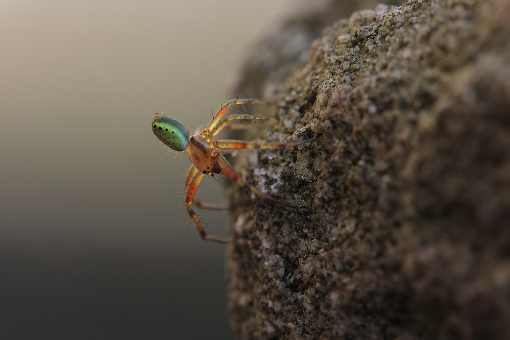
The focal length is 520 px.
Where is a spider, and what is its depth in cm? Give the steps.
Pixel: (212, 154)
Endpoints: (164, 114), (281, 204)
Size in the image = √((281 − 164)² + (204 − 114)²) = 148 px
True size ≈ 1.2 cm
Depth = focal length × true size ÷ size in the image = 520 × 1.2 ÷ 148 = 4.2 cm
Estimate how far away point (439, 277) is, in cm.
2.7
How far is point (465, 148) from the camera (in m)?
0.026
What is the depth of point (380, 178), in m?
0.030
